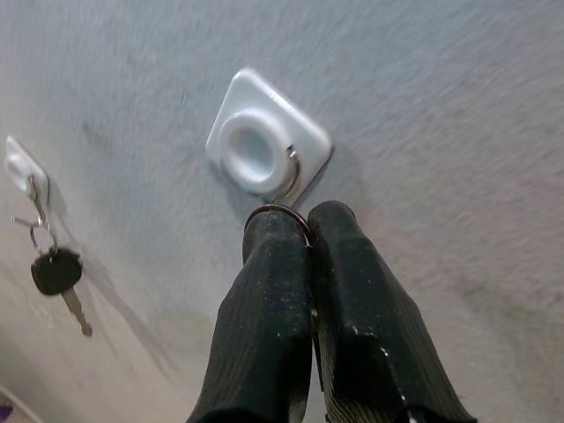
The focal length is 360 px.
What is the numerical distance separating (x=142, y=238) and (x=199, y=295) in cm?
4.9

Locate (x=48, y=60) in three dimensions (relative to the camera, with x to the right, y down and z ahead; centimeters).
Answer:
(-11.9, -7.4, 17.9)

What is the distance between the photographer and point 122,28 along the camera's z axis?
139 millimetres

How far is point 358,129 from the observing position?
0.342 feet

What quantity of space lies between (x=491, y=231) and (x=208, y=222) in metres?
0.115

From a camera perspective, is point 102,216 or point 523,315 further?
point 102,216

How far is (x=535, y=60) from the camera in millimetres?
76

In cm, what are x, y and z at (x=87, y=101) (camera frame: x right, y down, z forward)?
(-9.7, -5.2, 17.6)

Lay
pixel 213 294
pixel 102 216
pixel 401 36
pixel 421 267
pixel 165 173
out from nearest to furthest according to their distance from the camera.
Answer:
1. pixel 401 36
2. pixel 421 267
3. pixel 165 173
4. pixel 213 294
5. pixel 102 216

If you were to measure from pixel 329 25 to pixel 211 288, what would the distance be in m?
0.143

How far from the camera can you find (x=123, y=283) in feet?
0.822

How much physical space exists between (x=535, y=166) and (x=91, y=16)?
0.554 feet

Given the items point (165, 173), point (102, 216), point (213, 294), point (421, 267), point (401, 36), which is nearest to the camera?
point (401, 36)

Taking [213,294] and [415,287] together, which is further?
[213,294]

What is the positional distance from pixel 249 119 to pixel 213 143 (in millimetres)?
25

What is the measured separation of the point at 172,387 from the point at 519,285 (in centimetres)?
28.5

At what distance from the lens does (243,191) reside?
0.463ft

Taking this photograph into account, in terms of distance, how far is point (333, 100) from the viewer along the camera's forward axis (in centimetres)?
10.4

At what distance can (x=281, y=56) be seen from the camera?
107 mm

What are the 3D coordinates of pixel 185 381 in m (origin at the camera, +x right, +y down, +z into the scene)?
(-0.074, 0.138, 0.272)

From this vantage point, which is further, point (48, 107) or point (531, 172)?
point (48, 107)

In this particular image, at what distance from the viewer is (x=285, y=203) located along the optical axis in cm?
12.9

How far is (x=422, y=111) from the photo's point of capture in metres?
0.093
